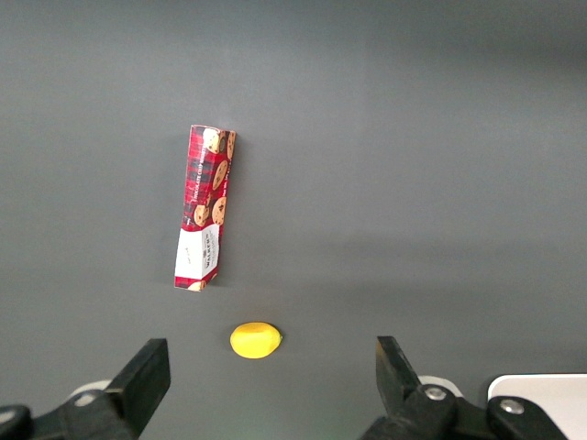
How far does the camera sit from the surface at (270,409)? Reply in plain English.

Its depth is about 63.4 cm.

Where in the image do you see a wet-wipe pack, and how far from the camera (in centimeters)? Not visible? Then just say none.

none

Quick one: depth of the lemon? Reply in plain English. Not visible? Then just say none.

56.3 cm, roughly.

